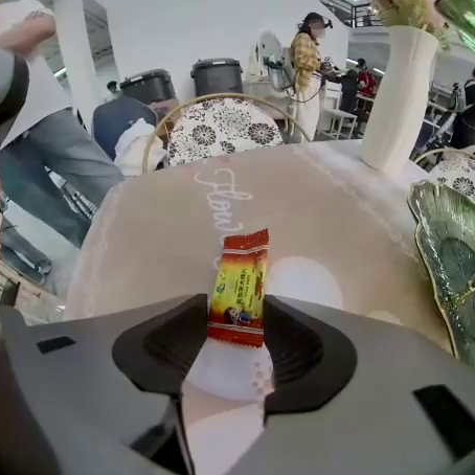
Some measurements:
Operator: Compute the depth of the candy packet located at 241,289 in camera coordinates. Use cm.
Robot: Roughly 10.5 centimetres from the viewpoint.
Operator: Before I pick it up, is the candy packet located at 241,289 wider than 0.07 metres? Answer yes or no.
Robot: No
